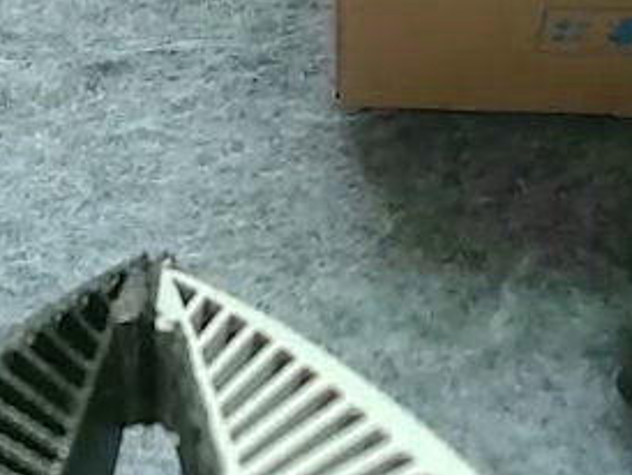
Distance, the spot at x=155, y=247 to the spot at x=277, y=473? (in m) 0.105
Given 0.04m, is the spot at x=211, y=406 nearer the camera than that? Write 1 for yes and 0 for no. 0
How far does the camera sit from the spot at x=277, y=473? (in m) 0.094
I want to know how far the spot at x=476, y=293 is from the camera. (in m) 0.188
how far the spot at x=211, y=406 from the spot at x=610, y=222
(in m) 0.111
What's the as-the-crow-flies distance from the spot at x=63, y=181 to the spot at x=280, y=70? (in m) 0.049
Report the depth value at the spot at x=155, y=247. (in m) 0.194
